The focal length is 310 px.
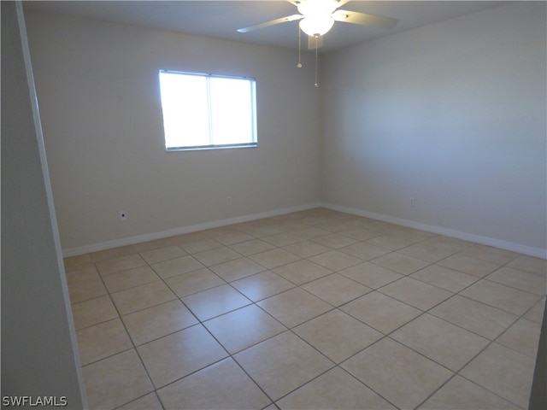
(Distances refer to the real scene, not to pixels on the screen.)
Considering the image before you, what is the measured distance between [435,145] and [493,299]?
209 centimetres

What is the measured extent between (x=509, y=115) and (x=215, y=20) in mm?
3245

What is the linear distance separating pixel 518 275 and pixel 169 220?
3835 millimetres

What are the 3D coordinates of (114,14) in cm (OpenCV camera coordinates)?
(-160, -191, 317)

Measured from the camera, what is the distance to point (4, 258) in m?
0.60

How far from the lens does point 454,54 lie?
3582 millimetres

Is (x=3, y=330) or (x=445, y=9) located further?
(x=445, y=9)

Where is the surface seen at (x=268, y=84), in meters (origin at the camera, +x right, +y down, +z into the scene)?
(-0.07, -1.78, 4.65)

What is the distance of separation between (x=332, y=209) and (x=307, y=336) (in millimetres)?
3535

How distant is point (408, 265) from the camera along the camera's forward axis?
10.3 ft

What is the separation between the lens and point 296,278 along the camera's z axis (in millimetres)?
2879

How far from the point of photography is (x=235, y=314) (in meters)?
2.33

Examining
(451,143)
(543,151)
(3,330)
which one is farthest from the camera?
(451,143)

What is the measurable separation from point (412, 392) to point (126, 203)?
3.45 metres

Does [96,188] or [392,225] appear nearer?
[96,188]

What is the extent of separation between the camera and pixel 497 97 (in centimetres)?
332

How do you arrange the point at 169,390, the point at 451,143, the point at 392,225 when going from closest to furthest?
the point at 169,390 → the point at 451,143 → the point at 392,225

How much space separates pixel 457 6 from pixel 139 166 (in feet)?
12.6

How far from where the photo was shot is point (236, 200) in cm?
465

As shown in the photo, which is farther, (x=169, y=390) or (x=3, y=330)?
(x=169, y=390)

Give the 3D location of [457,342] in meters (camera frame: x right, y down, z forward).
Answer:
(1.16, 0.87, 1.97)

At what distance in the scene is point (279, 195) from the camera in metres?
5.10

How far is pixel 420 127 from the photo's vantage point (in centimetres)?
404
